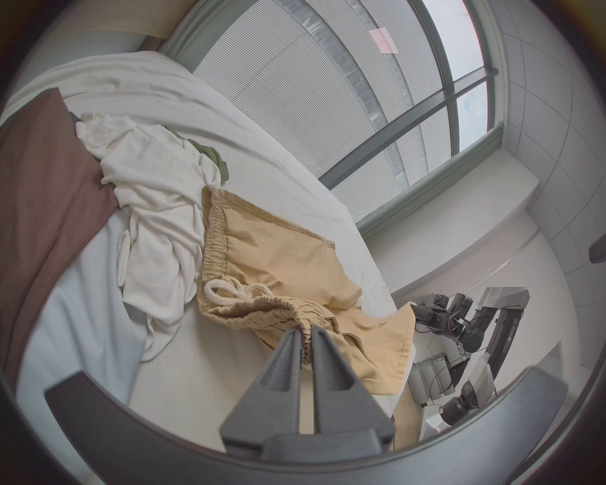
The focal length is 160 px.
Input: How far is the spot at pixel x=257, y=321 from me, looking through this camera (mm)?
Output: 110 mm
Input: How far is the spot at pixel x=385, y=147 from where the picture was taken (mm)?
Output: 1204 mm
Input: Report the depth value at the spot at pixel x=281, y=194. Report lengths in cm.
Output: 51.1 cm
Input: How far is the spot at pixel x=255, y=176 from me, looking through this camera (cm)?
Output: 43.2 cm
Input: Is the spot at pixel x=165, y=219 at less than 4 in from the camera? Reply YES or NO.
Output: NO
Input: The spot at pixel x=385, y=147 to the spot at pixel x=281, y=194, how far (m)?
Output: 1.247 m
